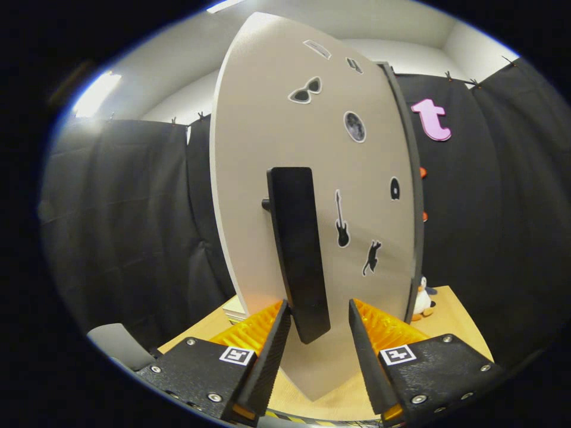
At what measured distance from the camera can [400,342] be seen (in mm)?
64

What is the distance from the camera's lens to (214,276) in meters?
1.102

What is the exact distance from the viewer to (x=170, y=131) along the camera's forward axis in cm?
103.7

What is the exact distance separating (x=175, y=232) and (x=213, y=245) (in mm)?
255

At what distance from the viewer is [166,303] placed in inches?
34.55

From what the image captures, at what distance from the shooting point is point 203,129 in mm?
1084

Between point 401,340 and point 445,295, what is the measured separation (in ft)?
2.769

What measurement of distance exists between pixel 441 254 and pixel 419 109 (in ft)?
2.735

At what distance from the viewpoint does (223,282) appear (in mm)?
1105

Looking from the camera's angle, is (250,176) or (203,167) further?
(203,167)

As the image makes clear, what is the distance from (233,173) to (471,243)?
1.007 m

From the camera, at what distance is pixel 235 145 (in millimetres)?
121

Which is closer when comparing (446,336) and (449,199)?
(446,336)

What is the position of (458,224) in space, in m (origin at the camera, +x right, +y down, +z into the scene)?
(0.770, 0.048, 0.620)

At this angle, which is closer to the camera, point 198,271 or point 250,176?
point 250,176

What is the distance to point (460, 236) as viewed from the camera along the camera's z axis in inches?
24.22

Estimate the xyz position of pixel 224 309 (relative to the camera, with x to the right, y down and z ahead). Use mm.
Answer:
(-248, 404, 633)
